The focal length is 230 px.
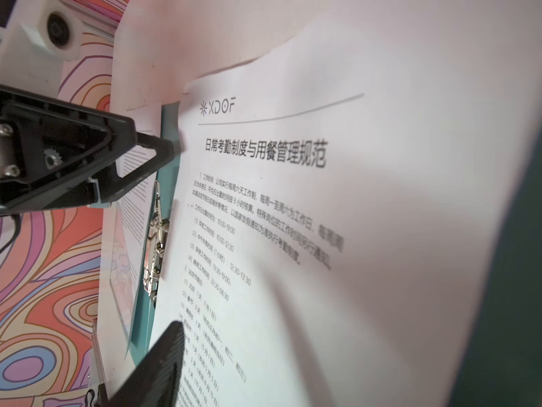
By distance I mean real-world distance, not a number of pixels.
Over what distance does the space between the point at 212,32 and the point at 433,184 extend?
17.4cm

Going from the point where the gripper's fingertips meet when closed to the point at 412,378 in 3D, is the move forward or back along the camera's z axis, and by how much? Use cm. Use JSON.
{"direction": "back", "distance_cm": 1.8}

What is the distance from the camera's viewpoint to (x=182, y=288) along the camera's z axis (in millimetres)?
184

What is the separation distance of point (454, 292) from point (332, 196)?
44mm

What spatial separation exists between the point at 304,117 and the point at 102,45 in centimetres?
70.0

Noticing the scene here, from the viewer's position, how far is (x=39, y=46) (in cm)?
14.1

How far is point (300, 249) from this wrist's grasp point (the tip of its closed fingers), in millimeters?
42

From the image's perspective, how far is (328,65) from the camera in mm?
95

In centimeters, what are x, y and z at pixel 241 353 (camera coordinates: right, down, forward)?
(-1.8, 8.1, 13.0)

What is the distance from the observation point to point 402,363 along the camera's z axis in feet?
0.255

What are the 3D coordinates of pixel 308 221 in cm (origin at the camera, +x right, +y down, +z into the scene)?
(1.5, 0.7, 10.1)

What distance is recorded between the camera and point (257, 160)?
12.4 centimetres

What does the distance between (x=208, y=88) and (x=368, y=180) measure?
0.445ft

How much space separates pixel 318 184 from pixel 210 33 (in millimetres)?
149

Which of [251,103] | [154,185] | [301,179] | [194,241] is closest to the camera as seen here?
[301,179]

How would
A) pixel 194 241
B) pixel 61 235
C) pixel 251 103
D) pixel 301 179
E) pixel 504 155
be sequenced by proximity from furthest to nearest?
pixel 61 235 > pixel 194 241 > pixel 251 103 > pixel 301 179 > pixel 504 155

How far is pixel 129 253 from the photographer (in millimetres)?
323

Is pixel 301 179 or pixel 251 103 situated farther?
pixel 251 103

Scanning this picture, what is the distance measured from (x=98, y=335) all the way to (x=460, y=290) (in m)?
0.701

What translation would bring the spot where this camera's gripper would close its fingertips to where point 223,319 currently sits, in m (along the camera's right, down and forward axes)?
(-0.018, 0.018, 0.048)

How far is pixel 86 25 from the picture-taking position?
0.494 m

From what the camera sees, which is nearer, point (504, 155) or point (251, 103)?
point (504, 155)

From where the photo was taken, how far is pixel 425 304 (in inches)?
2.92

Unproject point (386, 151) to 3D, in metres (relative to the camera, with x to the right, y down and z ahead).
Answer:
(0.037, -0.016, 0.079)

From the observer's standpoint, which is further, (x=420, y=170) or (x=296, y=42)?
(x=296, y=42)

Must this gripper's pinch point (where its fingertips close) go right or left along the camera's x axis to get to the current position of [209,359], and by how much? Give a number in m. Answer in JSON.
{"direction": "left", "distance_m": 0.030}

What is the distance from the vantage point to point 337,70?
0.092 meters
